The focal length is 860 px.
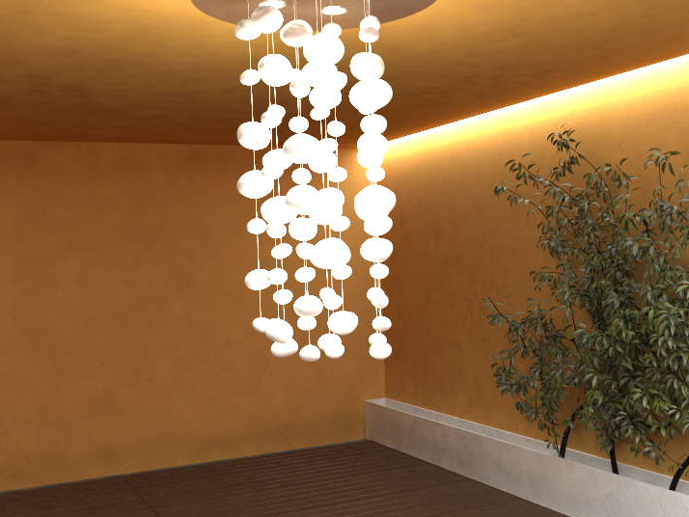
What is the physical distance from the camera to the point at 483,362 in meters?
7.27

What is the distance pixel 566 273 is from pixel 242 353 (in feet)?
11.6

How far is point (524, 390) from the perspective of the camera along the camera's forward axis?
241 inches

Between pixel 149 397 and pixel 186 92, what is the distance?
11.0ft

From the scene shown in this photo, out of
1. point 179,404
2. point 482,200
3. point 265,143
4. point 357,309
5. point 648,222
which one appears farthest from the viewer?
point 357,309

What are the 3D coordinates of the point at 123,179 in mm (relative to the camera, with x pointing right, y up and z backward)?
(-2009, 713, -7783)

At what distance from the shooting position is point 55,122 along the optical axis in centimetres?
658

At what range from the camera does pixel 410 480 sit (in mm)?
7064

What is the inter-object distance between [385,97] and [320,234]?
17.9ft

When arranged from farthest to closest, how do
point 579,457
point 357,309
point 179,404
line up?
1. point 357,309
2. point 179,404
3. point 579,457

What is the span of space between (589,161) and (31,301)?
477 centimetres

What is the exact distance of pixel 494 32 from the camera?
4.37 meters

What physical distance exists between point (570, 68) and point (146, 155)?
4133mm

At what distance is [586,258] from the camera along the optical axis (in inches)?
221

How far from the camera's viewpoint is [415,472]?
7.34 meters

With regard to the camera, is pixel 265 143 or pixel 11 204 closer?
pixel 265 143

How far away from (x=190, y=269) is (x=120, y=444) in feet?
5.60

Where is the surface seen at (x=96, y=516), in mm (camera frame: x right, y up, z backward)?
(-1864, -1937, -6417)

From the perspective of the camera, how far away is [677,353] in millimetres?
4777

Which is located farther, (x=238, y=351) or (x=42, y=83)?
(x=238, y=351)

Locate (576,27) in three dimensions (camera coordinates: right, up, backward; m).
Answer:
(1.17, 1.17, -4.33)

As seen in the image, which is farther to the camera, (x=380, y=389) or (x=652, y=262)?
(x=380, y=389)

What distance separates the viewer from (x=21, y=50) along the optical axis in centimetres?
438
